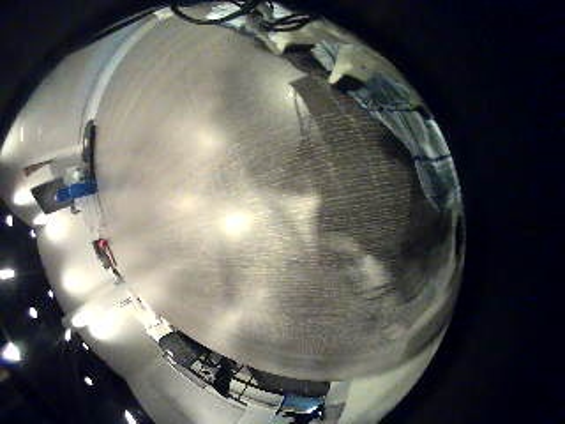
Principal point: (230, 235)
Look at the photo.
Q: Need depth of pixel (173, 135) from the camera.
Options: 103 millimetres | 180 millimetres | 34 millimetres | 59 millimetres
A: 103 millimetres
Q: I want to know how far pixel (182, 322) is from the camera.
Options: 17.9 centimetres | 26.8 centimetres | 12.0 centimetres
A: 26.8 centimetres
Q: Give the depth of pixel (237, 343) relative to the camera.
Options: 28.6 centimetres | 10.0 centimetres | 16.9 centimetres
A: 16.9 centimetres
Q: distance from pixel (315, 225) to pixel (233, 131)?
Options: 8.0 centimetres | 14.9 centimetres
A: 8.0 centimetres
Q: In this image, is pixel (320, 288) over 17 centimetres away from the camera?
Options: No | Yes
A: No
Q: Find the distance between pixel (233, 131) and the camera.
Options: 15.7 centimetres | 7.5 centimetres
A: 7.5 centimetres
